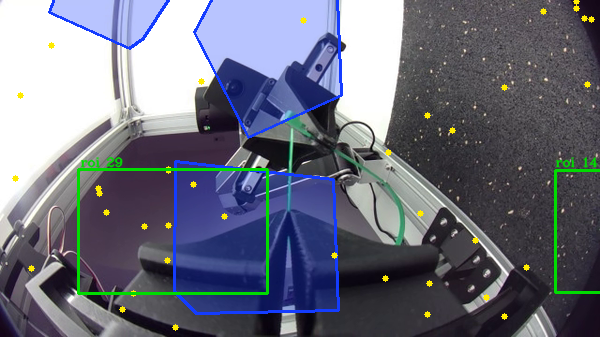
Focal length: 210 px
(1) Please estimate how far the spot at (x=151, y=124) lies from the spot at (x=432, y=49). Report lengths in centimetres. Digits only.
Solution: 84.2
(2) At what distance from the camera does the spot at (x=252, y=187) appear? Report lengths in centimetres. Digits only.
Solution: 18.5
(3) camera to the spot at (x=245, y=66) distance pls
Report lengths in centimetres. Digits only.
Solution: 17.3
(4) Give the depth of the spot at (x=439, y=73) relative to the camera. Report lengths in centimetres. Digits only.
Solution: 28.2
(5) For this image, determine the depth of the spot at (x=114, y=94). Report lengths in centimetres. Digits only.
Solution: 52.4
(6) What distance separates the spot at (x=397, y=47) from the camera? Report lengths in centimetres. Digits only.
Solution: 38.8
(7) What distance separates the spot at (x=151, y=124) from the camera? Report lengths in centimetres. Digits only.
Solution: 64.5
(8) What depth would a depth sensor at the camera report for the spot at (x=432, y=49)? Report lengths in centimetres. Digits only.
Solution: 28.1
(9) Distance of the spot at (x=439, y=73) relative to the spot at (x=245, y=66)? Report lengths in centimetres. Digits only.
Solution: 32.2
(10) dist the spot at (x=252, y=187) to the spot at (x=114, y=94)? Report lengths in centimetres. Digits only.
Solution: 71.2
